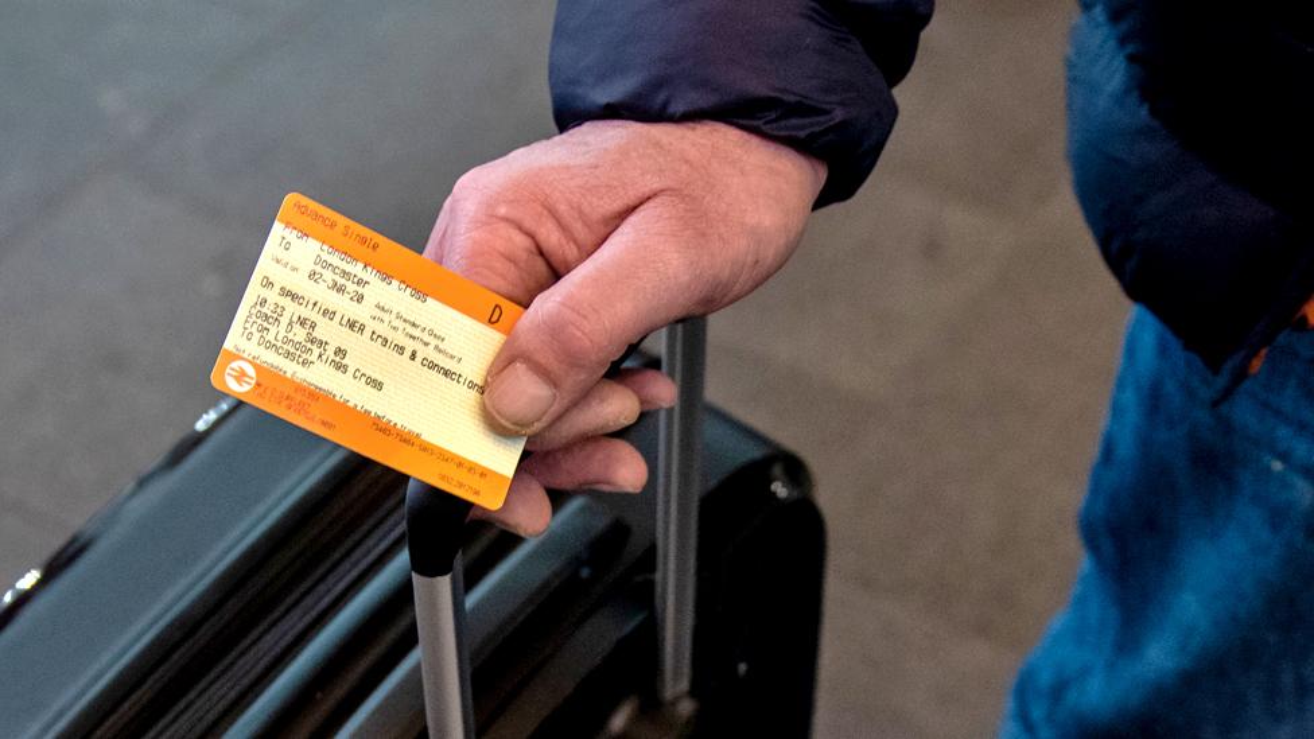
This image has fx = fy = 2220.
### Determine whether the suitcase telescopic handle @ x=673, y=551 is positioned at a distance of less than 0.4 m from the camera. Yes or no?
No.

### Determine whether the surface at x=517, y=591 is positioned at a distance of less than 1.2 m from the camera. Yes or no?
Yes.

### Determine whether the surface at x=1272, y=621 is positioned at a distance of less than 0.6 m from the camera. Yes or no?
No.

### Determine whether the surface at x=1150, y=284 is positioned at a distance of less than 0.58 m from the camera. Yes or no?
No.

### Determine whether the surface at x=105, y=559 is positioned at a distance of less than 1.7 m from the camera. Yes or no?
Yes.

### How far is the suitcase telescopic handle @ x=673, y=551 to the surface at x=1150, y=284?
20.0 cm.

